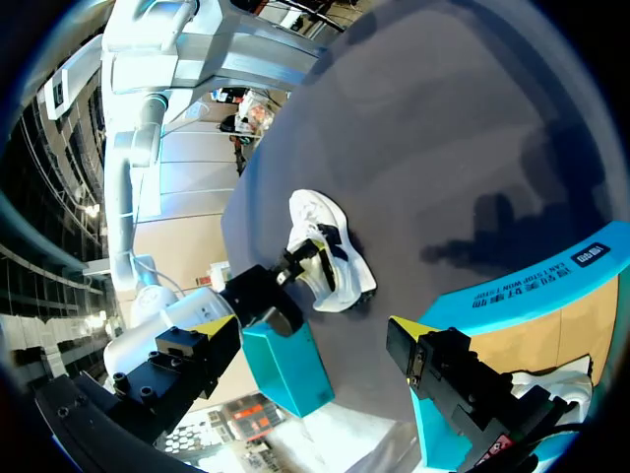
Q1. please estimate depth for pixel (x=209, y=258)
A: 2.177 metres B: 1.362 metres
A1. A: 2.177 metres

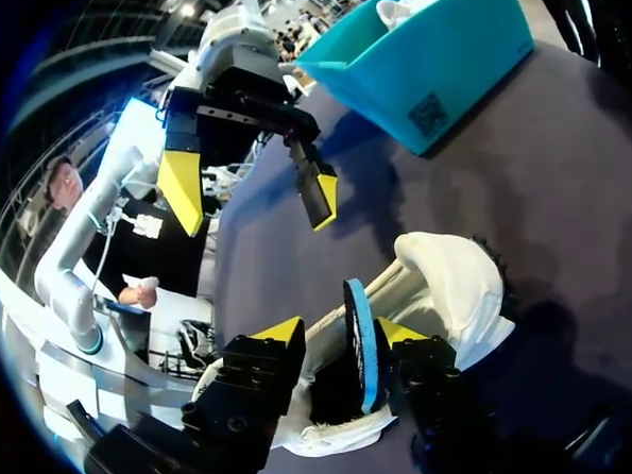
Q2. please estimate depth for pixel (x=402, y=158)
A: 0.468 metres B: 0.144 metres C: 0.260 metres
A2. C: 0.260 metres

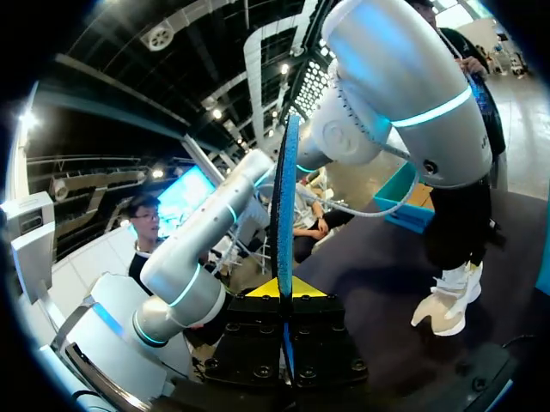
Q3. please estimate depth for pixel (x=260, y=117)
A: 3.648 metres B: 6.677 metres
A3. B: 6.677 metres

